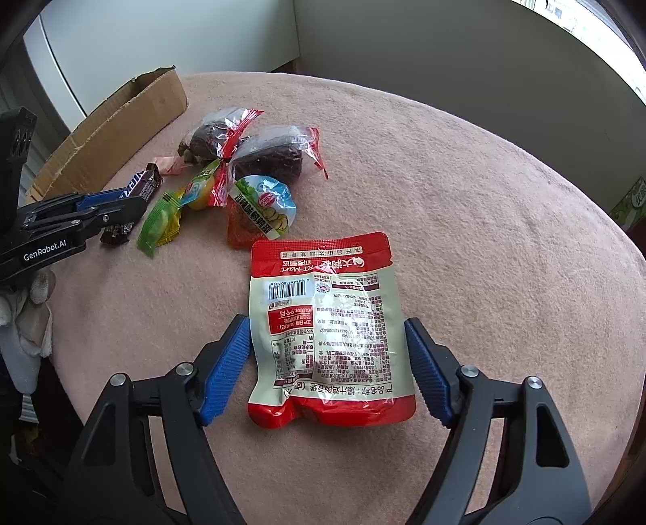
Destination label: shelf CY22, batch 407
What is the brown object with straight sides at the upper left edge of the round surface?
It is a cardboard box.
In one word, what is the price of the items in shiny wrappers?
Unknown
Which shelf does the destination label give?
The label gives shelf CY22.
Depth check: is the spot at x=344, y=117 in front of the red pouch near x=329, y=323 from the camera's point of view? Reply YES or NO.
NO
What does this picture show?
A black gripper with blue pads reaches towards a red and white food packet on a round, pinkish-beige surface, with several wrapped snacks and a cardboard box nearby.
